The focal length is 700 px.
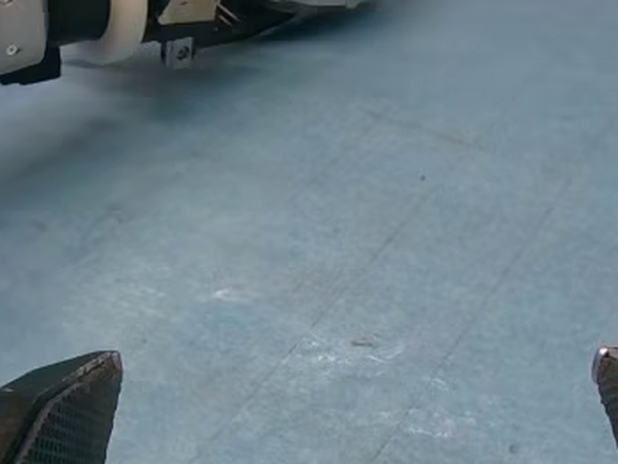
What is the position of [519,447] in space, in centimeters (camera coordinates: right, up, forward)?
(4.3, -4.4, 14.1)

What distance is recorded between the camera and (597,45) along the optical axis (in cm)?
28.2

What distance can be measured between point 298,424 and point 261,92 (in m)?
0.17

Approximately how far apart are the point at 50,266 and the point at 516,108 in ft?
0.54

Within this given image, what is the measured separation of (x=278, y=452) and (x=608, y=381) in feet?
0.24

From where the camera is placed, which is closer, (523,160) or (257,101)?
(523,160)

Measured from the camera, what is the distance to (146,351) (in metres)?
0.18

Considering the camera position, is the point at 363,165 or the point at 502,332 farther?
the point at 363,165

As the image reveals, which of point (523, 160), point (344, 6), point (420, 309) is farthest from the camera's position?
point (344, 6)

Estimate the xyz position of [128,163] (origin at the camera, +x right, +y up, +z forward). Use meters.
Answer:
(-0.065, 0.024, 0.253)

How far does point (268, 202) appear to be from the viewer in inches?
8.77

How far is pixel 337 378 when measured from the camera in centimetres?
16.3

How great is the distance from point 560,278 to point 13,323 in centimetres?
14.7

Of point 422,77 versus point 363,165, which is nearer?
point 363,165

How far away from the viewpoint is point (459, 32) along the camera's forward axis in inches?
12.18

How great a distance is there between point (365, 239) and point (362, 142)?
5.4 cm

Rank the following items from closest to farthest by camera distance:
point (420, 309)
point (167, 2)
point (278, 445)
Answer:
point (278, 445) → point (420, 309) → point (167, 2)

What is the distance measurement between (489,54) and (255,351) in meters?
0.18

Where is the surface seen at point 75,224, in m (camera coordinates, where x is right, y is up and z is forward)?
(-0.076, 0.002, 0.226)

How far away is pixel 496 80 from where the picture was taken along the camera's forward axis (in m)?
0.27

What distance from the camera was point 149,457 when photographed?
150mm

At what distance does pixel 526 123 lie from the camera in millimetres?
242

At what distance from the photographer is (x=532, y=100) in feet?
0.83
